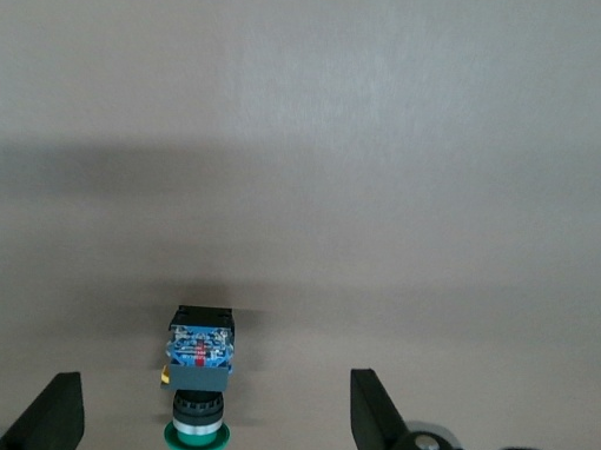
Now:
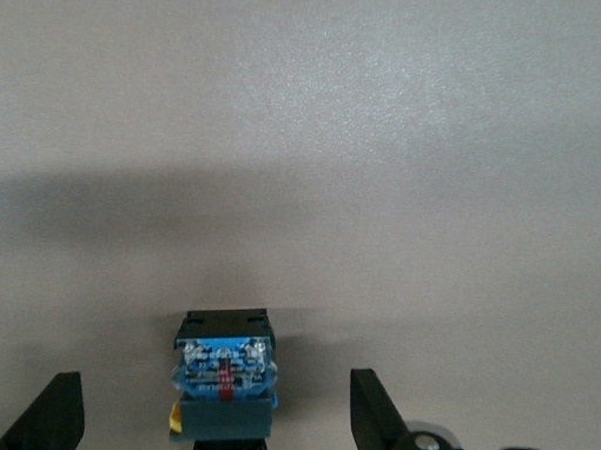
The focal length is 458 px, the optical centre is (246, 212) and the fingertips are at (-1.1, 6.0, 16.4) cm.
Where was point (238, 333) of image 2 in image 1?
[211, 324]
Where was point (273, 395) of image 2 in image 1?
[230, 365]
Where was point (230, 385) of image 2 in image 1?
[202, 356]
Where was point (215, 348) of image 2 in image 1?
[195, 332]
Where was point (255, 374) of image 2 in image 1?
[219, 350]
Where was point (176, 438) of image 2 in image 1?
[165, 387]
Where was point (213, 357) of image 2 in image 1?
[193, 338]
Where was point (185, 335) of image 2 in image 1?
[177, 322]
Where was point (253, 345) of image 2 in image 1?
[219, 333]
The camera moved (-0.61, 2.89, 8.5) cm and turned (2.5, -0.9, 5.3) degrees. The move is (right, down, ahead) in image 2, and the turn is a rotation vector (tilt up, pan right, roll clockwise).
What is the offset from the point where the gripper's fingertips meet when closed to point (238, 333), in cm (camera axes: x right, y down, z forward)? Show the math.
Same point in image 1: (211, 324)
Lens distortion: small, but there's too little parallax to triangulate reliably
Depth by eye ≈ 15.6 cm
Right of the camera = (x − centre x) × depth ÷ focal length = (238 − 246) × 15.6 ÷ 458 = -0.3 cm
Down from the camera = (y − centre y) × depth ÷ focal length = (333 − 212) × 15.6 ÷ 458 = 4.1 cm
Offset = (right, down, depth) − fingertips = (-0.3, 4.1, 15.6) − (-1.1, 6.0, 16.4) = (0.8, -1.9, -0.8) cm
Between the fingers? no
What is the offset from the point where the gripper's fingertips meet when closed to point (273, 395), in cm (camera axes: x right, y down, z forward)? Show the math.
Same point in image 1: (230, 365)
Lens distortion: small
With the camera's turn undone = (230, 365) rotated by (-2.5, 0.9, -5.3) degrees = (252, 388)
Shift in x = 252 − 273 = -21 px
Pixels from centre = 252 − 246 = 6 px
Depth = (focal length × move right − pixels from centre × move ahead) ÷ shift = (458 × (-0.61) − 6 × 8.5) ÷ (-21) = (-279.38 − 51) ÷ (-21) = -330.38 ÷ (-21) = 15.7 cm
Right of the camera = (x − centre x) × depth ÷ focal length = (273 − 246) × 15.7 ÷ 458 = 0.9 cm
Down from the camera = (y − centre y) × depth ÷ focal length = (395 − 212) × 15.7 ÷ 458 = 6.3 cm
Offset = (right, down, depth) − fingertips = (0.9, 6.3, 15.7) − (-1.1, 6.0, 16.4) = (2.0, 0.3, -0.7) cm
Between the fingers? maybe
